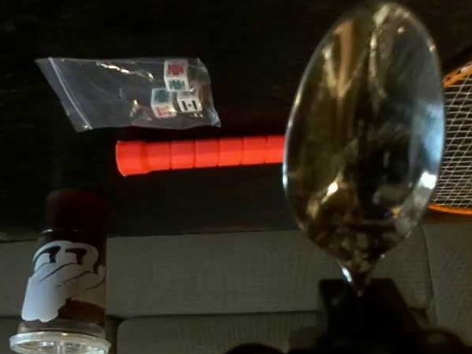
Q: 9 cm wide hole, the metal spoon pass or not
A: yes
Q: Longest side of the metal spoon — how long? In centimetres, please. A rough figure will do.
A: 7 cm, roughly.
